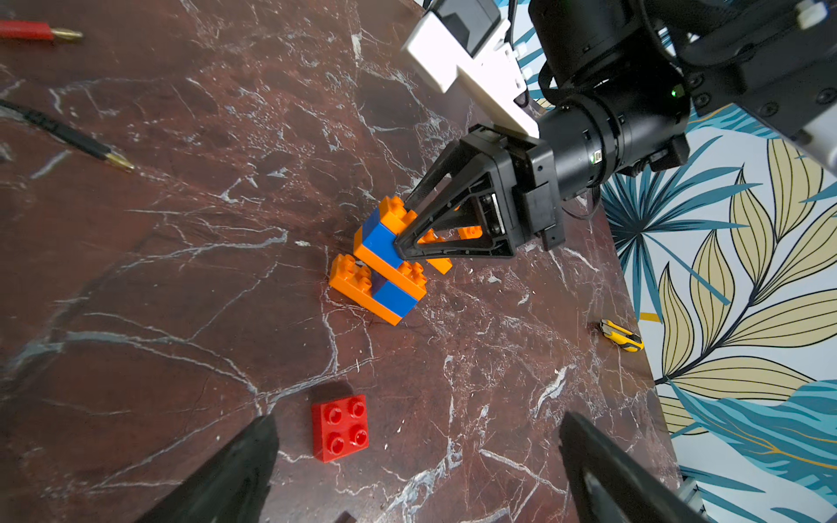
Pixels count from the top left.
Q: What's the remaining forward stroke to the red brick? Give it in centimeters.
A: 6.2 centimeters
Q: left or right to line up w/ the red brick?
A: left
